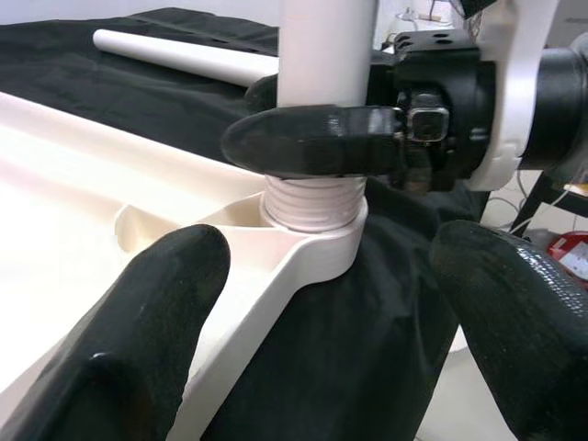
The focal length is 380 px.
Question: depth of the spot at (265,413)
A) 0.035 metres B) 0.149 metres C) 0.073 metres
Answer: B

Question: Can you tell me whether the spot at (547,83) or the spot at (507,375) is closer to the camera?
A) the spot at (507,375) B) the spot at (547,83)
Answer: A

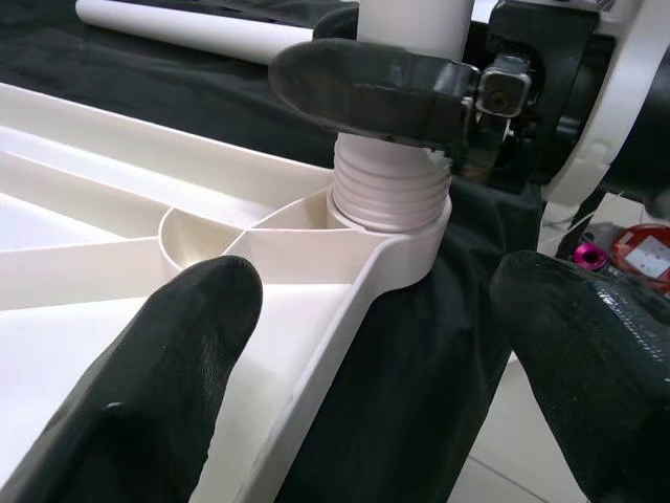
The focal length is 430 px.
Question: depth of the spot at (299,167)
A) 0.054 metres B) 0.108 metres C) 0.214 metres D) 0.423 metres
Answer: C

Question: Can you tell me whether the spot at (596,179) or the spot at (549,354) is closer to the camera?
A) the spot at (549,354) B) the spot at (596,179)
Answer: A

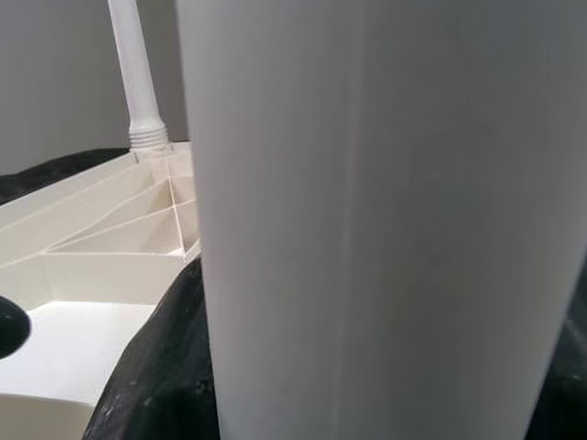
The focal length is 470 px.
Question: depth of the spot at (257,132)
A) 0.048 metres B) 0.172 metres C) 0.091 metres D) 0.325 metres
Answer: A

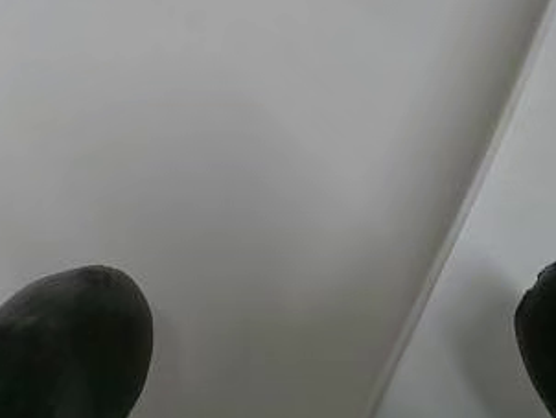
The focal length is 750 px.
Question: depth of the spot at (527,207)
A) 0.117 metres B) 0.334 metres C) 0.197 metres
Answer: A

